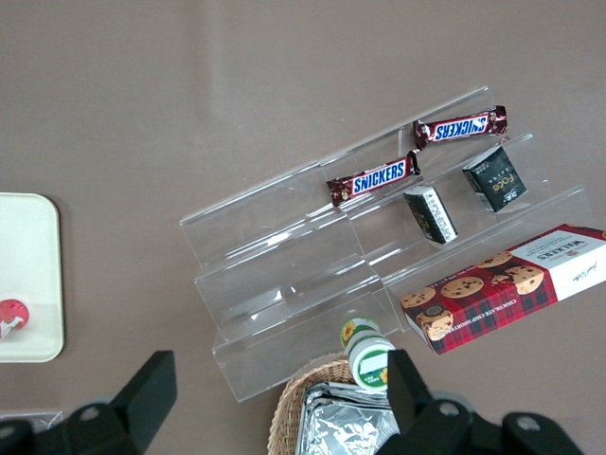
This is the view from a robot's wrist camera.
the spot at 188,329 to the spot at 325,28 dist (meters) = 0.495
estimated 3D distance, the spot at 388,101 to the spot at 294,254 (meters) = 0.270
spatial distance the spot at 378,141 to the spot at 276,118 (meters) = 0.156
estimated depth of the spot at 325,28 (meters) = 0.544
camera-to-spot at 320,201 distance (meters) = 0.574
